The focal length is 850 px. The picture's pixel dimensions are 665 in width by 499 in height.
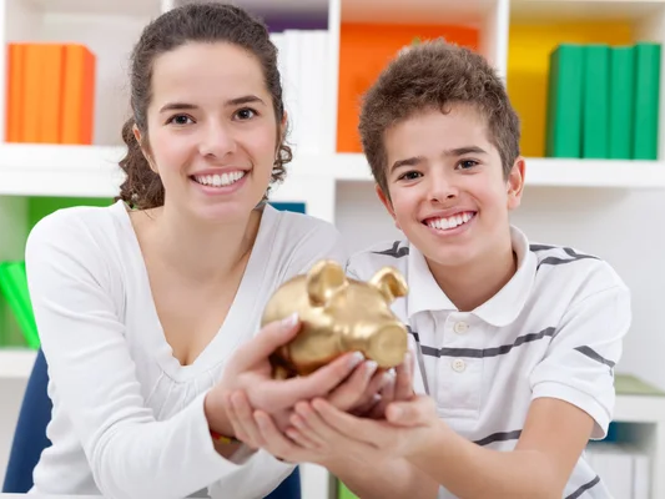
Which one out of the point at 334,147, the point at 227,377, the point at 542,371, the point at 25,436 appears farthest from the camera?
the point at 334,147

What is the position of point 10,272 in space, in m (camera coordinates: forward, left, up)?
(2.06, 0.78, -0.06)

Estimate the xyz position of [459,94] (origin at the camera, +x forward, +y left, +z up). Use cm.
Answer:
(115, -17, 21)

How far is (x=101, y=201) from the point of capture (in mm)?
2292

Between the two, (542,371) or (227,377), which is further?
(542,371)

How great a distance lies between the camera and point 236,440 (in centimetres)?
90

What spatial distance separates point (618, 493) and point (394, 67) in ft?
4.19

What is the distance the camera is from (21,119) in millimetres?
2024

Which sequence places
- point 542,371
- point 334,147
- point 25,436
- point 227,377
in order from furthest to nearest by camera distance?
point 334,147 > point 25,436 > point 542,371 > point 227,377

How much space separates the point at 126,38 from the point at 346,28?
0.59 meters

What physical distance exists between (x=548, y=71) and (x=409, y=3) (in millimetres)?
415

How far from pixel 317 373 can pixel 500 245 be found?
56 centimetres

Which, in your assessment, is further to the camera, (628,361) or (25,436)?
(628,361)

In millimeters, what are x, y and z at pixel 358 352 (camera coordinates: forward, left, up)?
(702, -22, -85)

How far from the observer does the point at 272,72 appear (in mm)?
1209

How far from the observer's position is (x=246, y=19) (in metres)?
1.20

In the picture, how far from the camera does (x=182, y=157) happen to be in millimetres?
1105

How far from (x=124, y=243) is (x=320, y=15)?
1159 millimetres

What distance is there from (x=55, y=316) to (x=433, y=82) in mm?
590

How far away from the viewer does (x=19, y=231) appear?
225 centimetres

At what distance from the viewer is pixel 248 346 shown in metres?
0.76

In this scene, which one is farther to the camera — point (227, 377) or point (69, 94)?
point (69, 94)

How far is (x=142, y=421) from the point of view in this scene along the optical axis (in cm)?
100
